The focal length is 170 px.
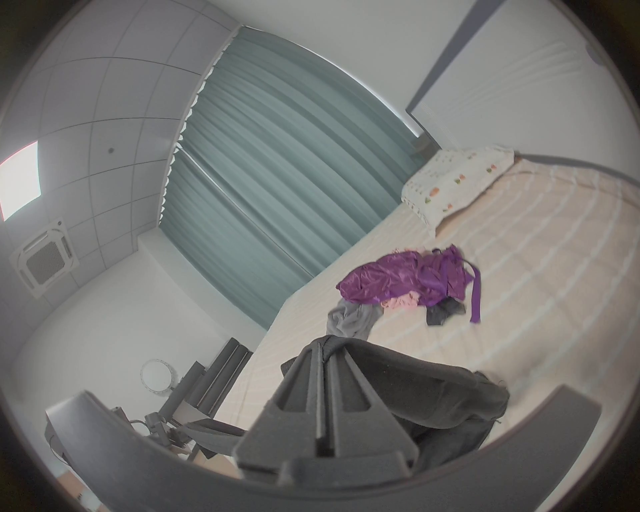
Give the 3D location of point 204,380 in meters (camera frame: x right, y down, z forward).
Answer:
(-1.566, 1.686, 1.751)

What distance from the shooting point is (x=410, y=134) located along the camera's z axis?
3.761 feet

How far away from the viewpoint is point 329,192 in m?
1.522

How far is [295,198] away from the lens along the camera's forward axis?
162.7 centimetres

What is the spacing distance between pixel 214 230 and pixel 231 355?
73.76 inches

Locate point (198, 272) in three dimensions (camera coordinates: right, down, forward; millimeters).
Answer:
(-2099, 276, 2617)

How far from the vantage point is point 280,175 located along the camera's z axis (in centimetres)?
155.3

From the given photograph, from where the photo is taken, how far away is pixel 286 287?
7.244 feet

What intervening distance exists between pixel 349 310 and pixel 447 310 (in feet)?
0.904

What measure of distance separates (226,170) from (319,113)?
1152 mm

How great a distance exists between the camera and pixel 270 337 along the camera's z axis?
1.266 metres

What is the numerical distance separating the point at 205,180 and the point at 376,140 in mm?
1947

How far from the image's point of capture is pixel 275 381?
674mm

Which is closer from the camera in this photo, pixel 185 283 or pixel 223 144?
pixel 223 144

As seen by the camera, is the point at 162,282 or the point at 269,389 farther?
the point at 162,282

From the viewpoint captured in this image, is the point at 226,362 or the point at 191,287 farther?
the point at 191,287

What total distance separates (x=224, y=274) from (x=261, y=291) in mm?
664

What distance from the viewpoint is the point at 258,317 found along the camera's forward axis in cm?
275.0

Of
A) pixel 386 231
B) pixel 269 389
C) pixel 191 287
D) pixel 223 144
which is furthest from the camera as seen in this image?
pixel 191 287

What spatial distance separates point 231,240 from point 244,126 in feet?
4.451

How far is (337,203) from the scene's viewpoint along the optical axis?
5.071ft

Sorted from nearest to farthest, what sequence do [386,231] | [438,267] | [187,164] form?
1. [438,267]
2. [386,231]
3. [187,164]

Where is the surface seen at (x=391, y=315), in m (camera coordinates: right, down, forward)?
(0.213, 0.173, 0.472)
